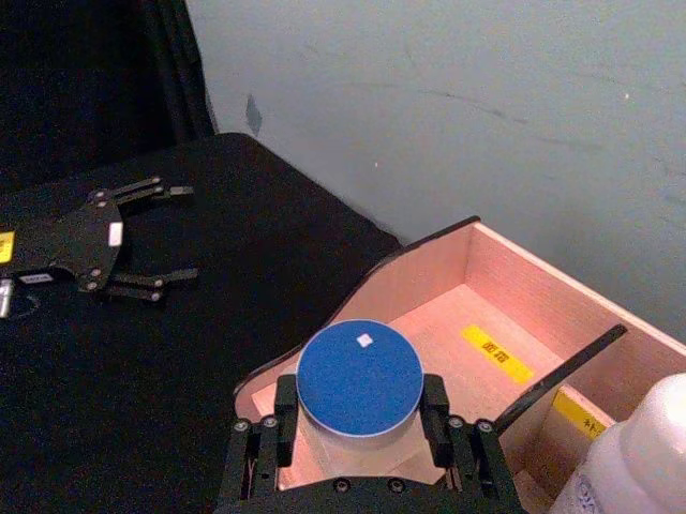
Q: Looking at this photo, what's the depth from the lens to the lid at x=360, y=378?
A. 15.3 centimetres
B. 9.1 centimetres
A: A.
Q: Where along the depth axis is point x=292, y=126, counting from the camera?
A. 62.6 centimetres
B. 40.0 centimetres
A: A.
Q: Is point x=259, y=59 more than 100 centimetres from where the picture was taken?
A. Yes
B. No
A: B.
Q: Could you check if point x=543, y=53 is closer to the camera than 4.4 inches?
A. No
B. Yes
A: A.
